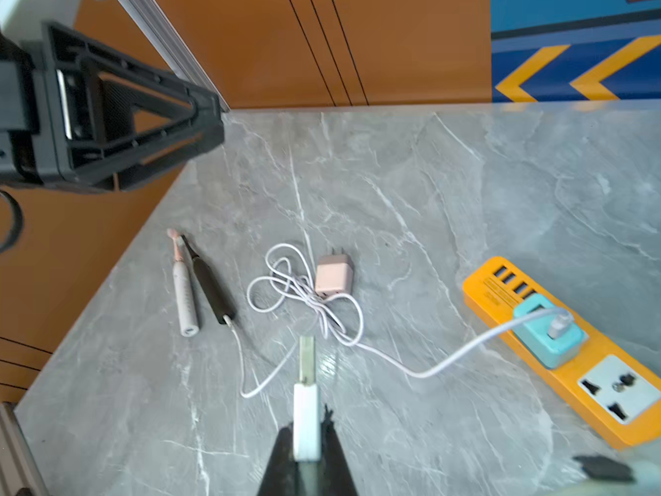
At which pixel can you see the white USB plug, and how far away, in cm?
(306,407), 8.6 cm

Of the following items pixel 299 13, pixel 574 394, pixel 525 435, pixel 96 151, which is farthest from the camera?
pixel 299 13

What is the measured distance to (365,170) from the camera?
0.502 m

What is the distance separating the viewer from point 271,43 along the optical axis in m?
0.591

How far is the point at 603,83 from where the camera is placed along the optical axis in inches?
16.59

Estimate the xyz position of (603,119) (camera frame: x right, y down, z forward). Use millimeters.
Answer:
(304, -134, 398)

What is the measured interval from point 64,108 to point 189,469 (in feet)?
1.264

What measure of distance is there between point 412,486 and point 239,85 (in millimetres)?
737

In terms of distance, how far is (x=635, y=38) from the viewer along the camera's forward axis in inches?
14.72

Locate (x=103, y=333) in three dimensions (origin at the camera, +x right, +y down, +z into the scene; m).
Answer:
(-0.409, 0.142, 0.562)

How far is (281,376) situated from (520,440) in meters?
0.241

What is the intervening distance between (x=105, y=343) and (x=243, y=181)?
0.360m

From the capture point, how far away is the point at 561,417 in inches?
11.02

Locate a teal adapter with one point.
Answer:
(548, 335)

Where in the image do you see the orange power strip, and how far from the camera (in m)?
[492, 299], 0.315 m

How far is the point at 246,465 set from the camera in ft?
1.161

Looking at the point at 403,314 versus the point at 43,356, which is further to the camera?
the point at 43,356

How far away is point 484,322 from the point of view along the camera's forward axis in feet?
1.106

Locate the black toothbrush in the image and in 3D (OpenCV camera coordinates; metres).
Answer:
(214, 295), at (-0.171, 0.064, 0.469)

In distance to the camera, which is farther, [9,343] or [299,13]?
[9,343]

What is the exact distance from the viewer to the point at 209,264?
540 mm
